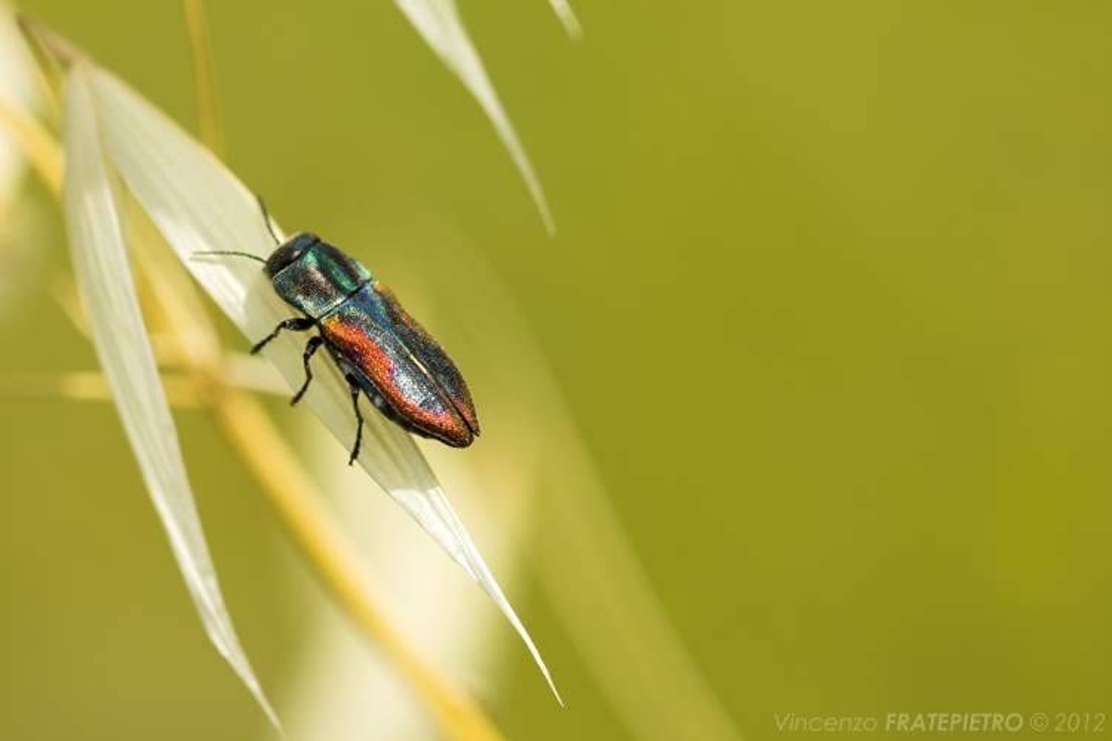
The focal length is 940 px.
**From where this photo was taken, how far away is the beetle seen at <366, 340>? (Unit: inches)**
1.5 inches

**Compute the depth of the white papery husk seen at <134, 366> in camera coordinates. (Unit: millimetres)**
26 millimetres

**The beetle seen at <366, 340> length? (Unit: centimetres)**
1.3 centimetres

